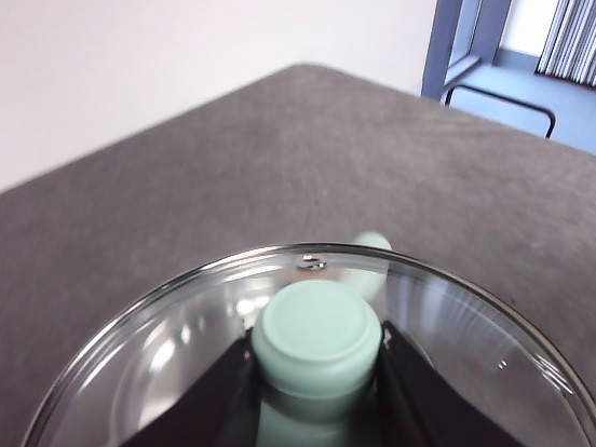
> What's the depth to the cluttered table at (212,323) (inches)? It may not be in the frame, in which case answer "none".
none
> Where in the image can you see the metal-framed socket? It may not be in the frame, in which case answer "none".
none
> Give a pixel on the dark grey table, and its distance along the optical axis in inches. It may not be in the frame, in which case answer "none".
(288,160), 26.0 inches
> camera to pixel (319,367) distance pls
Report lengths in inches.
Roughly 3.8 inches.
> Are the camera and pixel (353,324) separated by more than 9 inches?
No.
